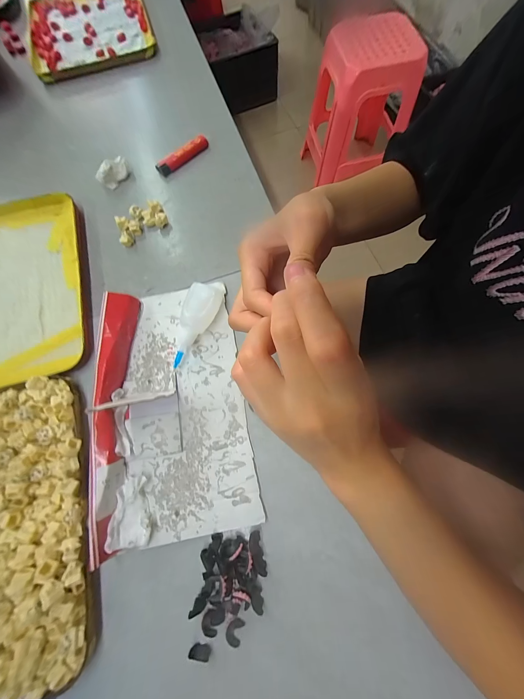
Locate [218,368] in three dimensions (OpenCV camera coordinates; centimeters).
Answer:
(-4.5, 1.9, 25.5)

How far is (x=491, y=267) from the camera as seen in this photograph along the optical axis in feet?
0.738

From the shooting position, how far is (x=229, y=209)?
12.40 inches

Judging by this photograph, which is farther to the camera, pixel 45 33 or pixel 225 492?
pixel 45 33

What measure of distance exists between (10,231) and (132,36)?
1.364 feet

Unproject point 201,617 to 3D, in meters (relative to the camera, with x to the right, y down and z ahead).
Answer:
(-0.047, 0.209, 0.194)

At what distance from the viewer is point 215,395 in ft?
0.809

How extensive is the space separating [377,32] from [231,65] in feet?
2.315

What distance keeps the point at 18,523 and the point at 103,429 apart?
0.100 metres

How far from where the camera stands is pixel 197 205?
32.2 cm

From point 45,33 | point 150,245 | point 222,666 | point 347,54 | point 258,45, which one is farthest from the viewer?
point 258,45

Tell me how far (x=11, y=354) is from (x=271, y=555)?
1.067 feet

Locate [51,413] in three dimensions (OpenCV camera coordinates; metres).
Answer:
(-0.198, 0.061, 0.234)

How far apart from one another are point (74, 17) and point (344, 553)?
0.889m

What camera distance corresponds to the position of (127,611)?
20.0cm

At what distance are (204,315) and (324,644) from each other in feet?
0.960

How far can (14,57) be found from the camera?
42.6 centimetres

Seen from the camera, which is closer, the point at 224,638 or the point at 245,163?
the point at 224,638

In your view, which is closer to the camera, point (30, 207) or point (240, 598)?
point (240, 598)

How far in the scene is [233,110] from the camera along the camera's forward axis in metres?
1.358

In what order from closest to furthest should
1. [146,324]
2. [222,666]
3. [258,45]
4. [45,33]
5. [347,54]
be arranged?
[222,666]
[146,324]
[45,33]
[347,54]
[258,45]

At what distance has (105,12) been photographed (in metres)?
0.449

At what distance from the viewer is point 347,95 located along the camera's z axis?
0.889 metres
